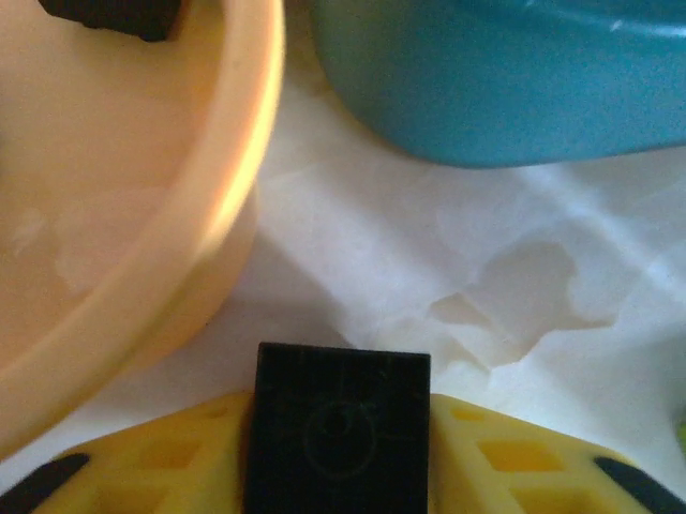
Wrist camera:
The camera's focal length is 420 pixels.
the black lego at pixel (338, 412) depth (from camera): 7.6cm
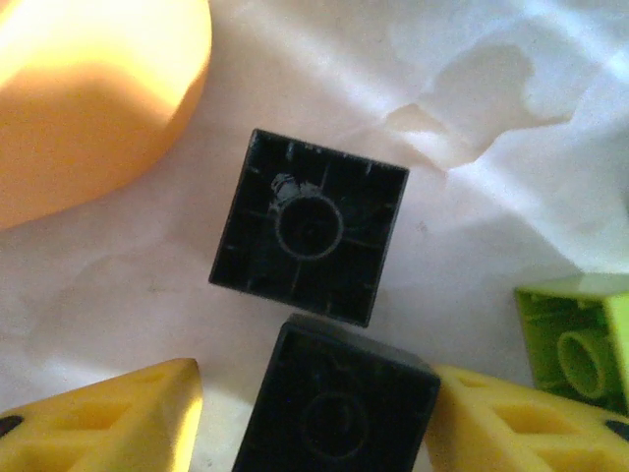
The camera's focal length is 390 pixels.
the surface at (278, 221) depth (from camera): 7.5cm
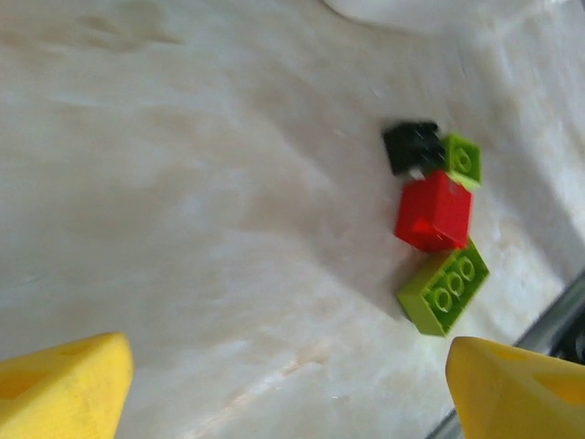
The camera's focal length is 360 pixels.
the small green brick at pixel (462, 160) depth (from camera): 25.3cm
